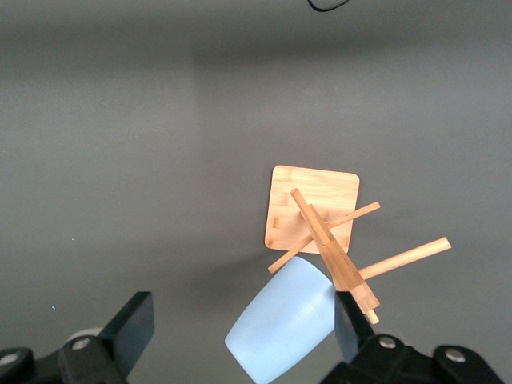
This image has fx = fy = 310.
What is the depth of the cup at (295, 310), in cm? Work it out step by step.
Actual size ≈ 10.7 cm
Edges: (239, 363), (328, 280)
Size in the image = √((328 - 239)² + (363 - 280)²) = 122 px
Depth = focal length × actual size / size in the image = 310 × 10.7 / 122 = 27.2 cm
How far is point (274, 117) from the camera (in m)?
0.57
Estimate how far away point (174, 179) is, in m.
0.59
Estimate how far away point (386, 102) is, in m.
0.57
